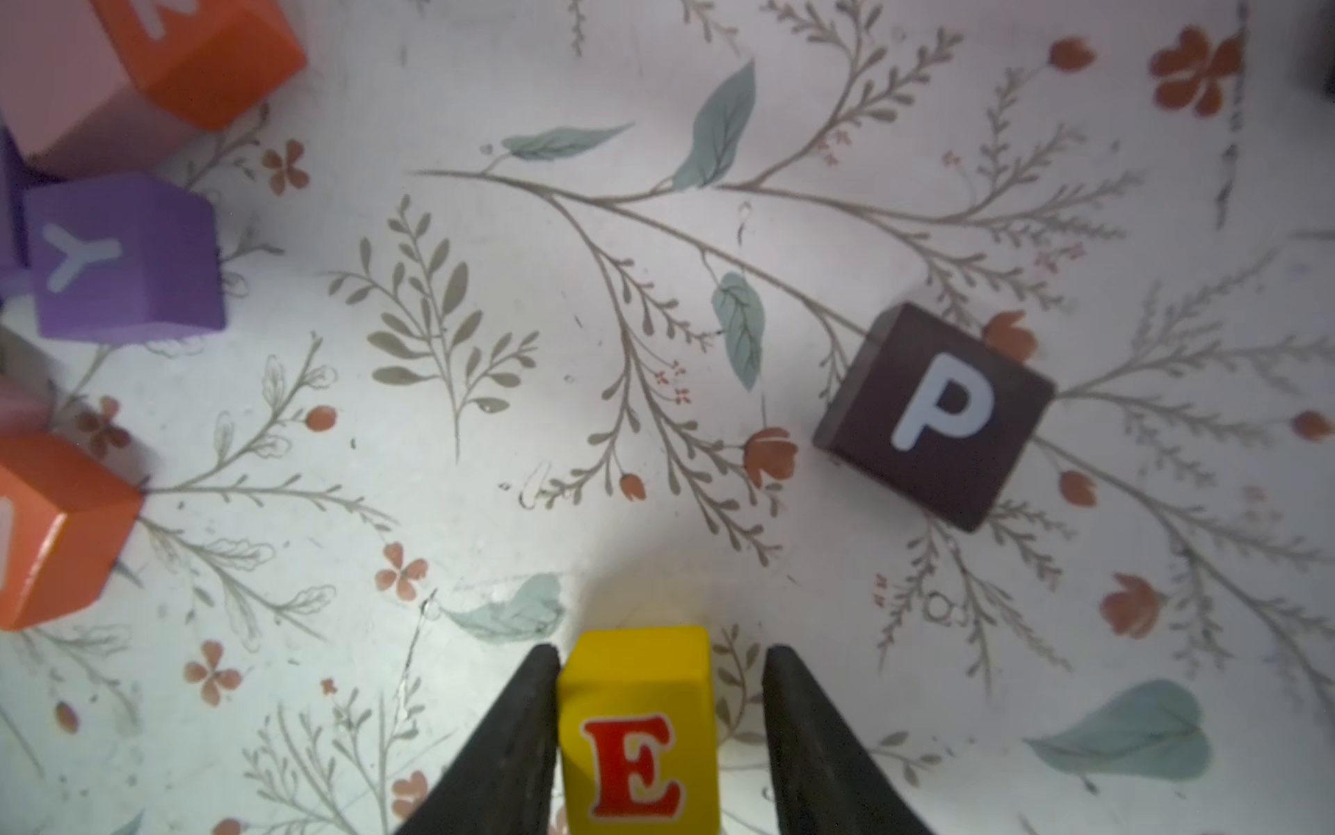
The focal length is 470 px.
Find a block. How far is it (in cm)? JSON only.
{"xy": [939, 407], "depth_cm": 8.4}
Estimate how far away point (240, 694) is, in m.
0.11
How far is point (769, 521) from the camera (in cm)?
10.2
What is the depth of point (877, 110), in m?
0.10
